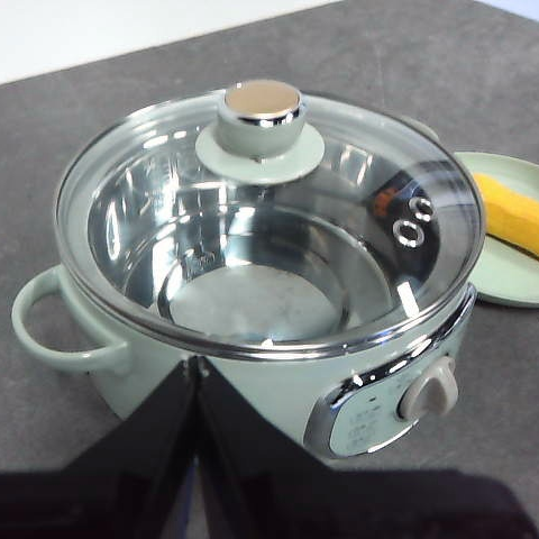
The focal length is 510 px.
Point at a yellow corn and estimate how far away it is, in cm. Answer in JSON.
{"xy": [514, 216], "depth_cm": 43.2}
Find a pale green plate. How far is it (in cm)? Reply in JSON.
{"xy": [506, 277], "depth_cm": 42.6}
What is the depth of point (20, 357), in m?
0.399
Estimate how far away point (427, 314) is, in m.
0.235
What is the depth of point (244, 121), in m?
0.252
